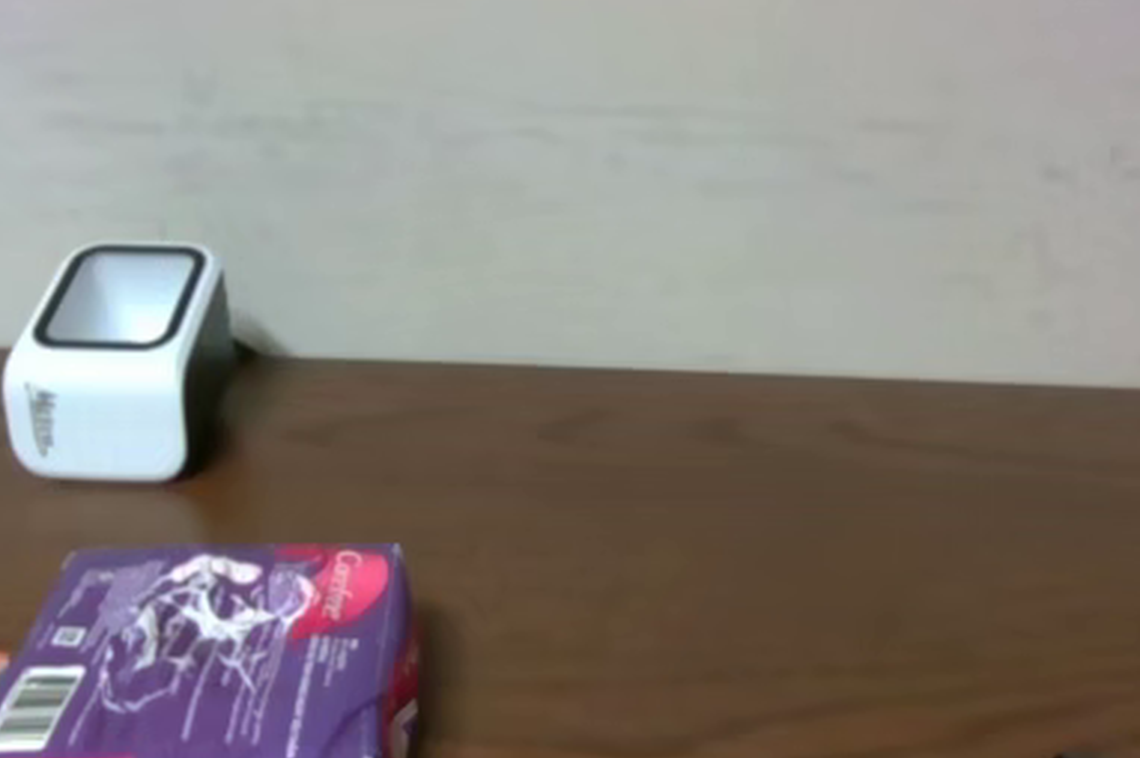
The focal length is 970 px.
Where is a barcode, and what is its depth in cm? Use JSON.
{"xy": [22, 726], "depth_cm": 25.8}
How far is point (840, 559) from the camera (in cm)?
43.3
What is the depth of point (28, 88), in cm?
53.5
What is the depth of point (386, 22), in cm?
51.1
